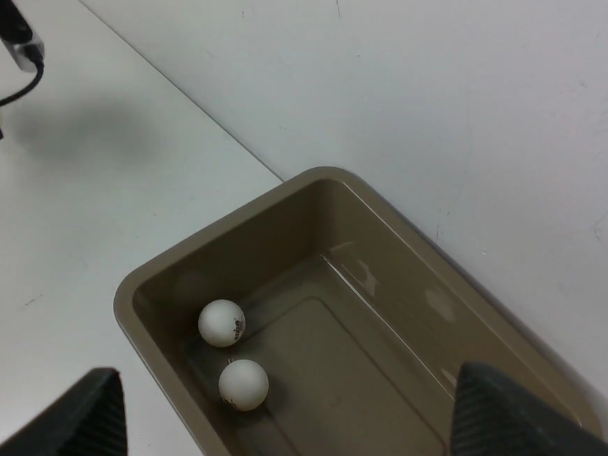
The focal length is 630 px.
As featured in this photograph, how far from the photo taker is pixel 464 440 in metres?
0.11

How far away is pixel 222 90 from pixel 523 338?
37.5 centimetres

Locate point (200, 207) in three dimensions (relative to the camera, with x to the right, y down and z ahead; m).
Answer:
(-0.104, -0.021, 0.634)

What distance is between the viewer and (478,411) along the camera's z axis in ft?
0.35

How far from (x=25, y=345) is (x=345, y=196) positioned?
1.009 ft

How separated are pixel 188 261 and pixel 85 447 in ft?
1.35

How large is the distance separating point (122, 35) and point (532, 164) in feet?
1.80

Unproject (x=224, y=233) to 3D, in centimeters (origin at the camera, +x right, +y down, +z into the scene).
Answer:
(-6.4, 0.4, 50.9)

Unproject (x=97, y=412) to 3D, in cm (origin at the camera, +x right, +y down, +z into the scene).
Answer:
(-3.2, 2.9, 9.7)

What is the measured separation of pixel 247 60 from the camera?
580mm

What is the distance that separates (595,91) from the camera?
0.34m

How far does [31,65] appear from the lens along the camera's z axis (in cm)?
56.3

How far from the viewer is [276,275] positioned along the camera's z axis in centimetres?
58.6

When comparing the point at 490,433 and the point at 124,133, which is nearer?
the point at 490,433

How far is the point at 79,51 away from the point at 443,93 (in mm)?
503

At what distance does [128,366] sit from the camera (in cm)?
53.7

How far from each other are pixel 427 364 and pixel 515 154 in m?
0.22

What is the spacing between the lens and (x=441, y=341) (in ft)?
1.71

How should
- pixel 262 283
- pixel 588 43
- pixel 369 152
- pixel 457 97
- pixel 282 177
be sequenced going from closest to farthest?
pixel 588 43 < pixel 457 97 < pixel 369 152 < pixel 262 283 < pixel 282 177

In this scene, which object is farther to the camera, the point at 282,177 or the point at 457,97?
the point at 282,177

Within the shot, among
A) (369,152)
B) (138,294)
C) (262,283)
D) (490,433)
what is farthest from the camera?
(262,283)

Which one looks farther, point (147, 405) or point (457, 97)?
point (147, 405)

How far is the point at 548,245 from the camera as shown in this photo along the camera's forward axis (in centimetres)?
42.7
